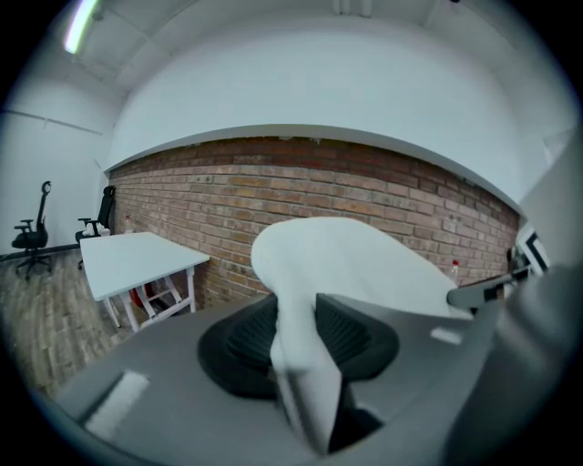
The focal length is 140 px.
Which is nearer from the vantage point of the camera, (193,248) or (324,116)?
(324,116)

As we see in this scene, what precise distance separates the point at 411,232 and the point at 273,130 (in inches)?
31.19

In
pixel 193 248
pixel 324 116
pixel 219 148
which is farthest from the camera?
pixel 193 248

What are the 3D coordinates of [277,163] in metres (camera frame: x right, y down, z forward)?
(-0.073, -0.325, 0.631)

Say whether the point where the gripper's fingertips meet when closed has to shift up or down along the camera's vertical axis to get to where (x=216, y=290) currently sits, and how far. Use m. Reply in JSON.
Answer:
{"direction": "down", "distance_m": 0.334}

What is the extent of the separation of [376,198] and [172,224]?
127.1cm

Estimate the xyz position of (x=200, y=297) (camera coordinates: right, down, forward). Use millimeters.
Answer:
(-639, 473, 800)

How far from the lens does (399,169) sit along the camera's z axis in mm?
521

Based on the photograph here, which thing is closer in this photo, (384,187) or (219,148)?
(384,187)

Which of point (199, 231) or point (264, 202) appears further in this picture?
point (199, 231)

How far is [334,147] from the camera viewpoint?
22.53 inches

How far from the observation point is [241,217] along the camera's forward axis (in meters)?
0.69

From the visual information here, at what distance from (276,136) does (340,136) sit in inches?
12.56

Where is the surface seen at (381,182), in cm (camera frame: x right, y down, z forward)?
(40.5, -21.6, 54.6)

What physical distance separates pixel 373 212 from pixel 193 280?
3.796ft

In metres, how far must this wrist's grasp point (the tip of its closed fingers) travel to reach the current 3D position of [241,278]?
0.70

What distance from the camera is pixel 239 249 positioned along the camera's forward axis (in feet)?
2.31

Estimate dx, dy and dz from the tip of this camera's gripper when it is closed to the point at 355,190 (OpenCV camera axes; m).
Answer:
(0.276, -0.230, 0.463)

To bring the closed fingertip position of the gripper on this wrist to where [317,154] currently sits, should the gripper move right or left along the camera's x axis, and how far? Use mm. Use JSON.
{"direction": "right", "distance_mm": 109}

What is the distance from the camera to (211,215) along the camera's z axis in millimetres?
726

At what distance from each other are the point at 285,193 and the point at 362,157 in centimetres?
39.9

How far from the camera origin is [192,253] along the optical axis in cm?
72.0

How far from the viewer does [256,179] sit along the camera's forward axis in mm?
657

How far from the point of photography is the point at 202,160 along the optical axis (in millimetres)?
715

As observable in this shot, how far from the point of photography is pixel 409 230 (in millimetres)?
535

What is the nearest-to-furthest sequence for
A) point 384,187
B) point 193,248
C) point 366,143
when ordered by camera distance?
point 366,143
point 384,187
point 193,248

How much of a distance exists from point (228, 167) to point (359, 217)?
72.7cm
